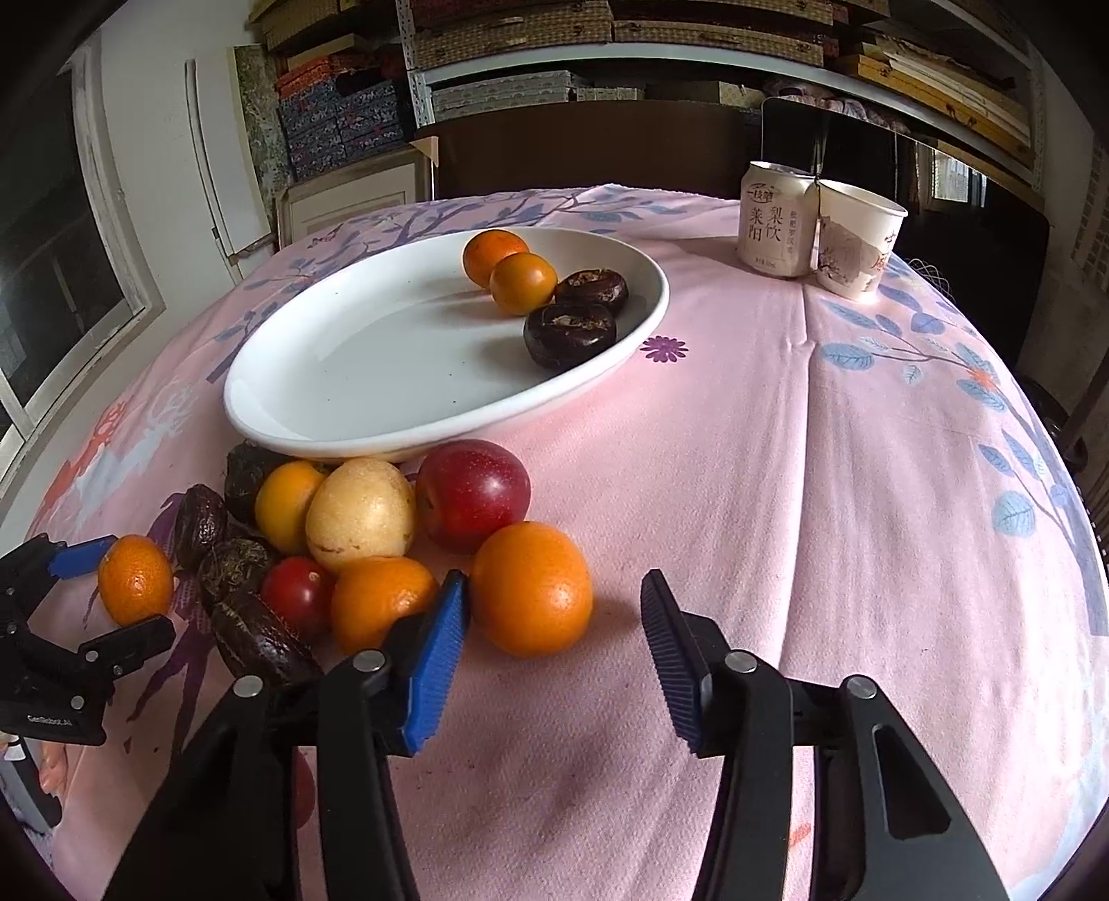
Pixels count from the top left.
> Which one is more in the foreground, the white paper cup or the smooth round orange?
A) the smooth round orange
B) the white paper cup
A) the smooth round orange
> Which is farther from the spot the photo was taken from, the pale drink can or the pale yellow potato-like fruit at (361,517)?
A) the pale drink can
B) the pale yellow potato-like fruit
A) the pale drink can
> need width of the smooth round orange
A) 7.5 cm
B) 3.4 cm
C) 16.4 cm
B) 3.4 cm
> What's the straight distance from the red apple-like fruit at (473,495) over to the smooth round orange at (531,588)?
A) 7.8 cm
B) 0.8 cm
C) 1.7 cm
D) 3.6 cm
D) 3.6 cm
